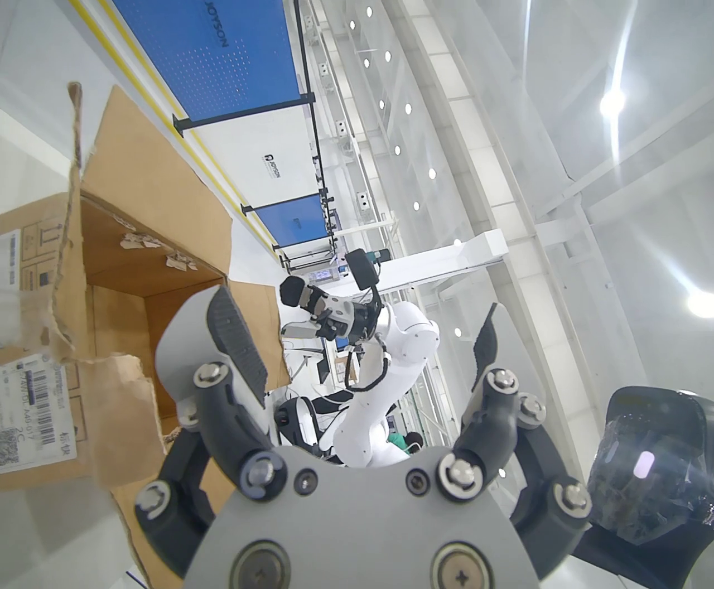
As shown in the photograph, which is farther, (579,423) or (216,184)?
(579,423)

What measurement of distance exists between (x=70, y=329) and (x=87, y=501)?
34.9cm

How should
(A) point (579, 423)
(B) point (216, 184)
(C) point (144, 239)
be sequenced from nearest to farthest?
(C) point (144, 239)
(B) point (216, 184)
(A) point (579, 423)

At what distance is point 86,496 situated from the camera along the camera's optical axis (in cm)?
29.5

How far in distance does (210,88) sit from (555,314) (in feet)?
18.60

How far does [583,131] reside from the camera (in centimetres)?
367.4

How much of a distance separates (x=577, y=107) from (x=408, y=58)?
4.23 meters

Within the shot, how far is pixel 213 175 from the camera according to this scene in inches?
103.09

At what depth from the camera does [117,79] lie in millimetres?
1438

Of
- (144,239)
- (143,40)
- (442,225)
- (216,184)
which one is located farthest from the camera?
(442,225)

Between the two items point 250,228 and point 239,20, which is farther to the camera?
point 250,228

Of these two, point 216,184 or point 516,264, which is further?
point 516,264

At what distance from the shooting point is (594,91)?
335.1cm

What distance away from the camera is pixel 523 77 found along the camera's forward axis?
422.9 cm

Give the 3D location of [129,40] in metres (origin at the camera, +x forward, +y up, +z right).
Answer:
(1.474, 1.588, -1.467)

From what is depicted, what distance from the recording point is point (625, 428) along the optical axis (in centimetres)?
35.3

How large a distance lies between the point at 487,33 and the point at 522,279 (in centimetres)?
459.8

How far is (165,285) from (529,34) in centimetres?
614.6

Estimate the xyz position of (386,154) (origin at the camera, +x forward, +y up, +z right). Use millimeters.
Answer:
(7686, 4095, 668)

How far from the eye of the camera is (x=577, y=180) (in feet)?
13.10

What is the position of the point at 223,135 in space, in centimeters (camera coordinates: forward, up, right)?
(229.9, 142.2, -124.9)

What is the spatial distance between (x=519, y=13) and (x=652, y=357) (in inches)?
228.30

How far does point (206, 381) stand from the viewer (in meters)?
0.08
